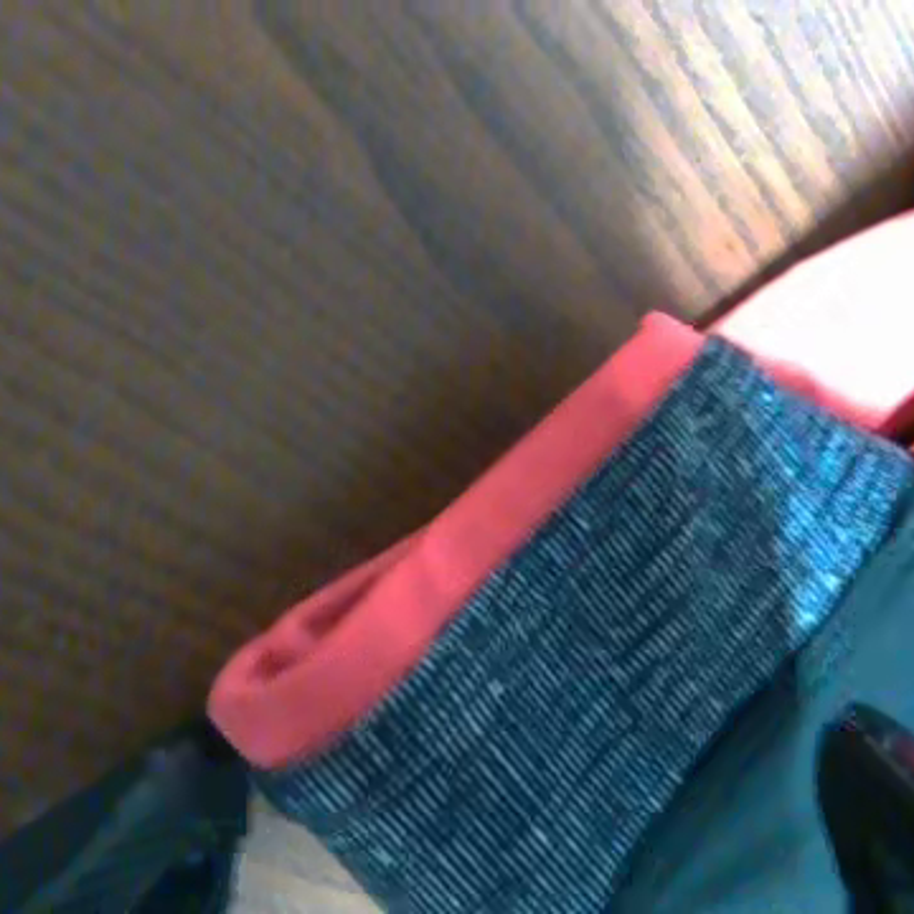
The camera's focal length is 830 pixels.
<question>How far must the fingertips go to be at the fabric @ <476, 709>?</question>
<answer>Roughly 13 millimeters.</answer>
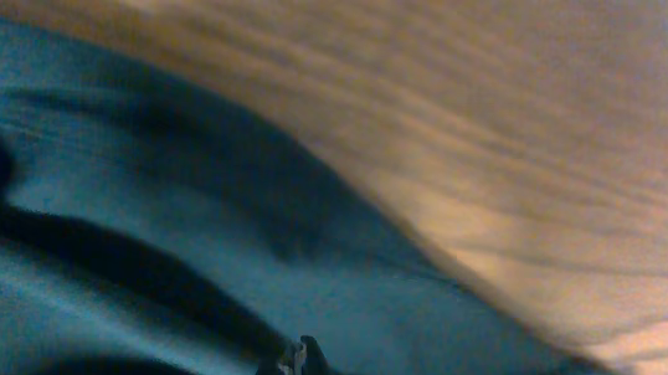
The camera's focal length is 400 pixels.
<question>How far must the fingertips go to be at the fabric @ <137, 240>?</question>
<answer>Roughly 60 millimeters.</answer>
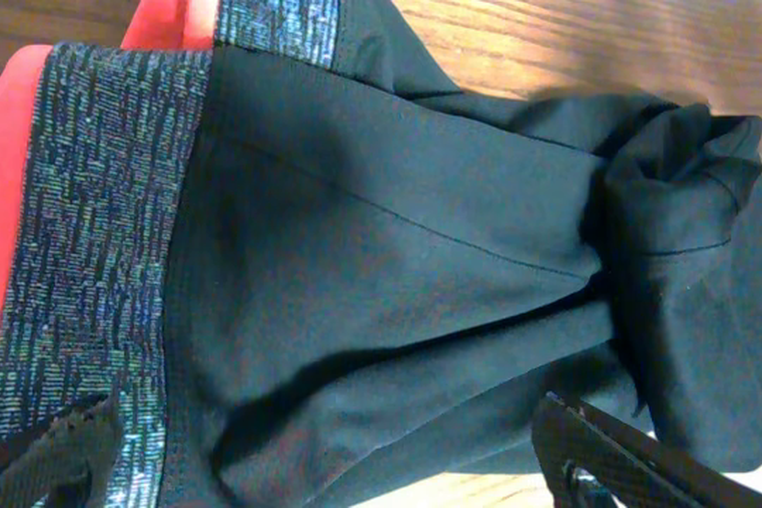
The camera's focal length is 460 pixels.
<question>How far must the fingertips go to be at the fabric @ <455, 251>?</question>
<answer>Roughly 119 millimeters.</answer>
